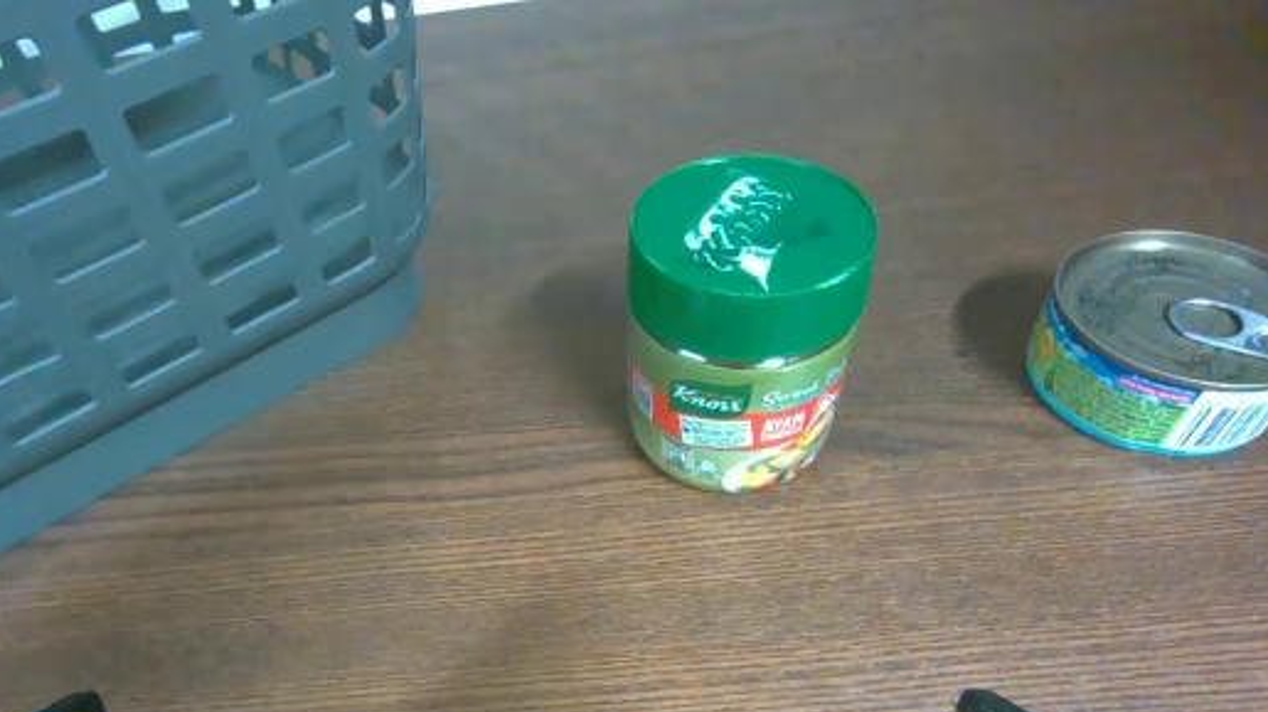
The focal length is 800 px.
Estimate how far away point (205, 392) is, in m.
0.29
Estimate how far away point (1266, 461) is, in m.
0.25
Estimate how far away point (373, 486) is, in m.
0.28
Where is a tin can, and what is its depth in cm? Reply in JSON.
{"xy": [1180, 341], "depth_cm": 24.5}
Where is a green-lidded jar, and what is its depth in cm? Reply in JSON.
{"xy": [754, 230], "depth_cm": 21.6}
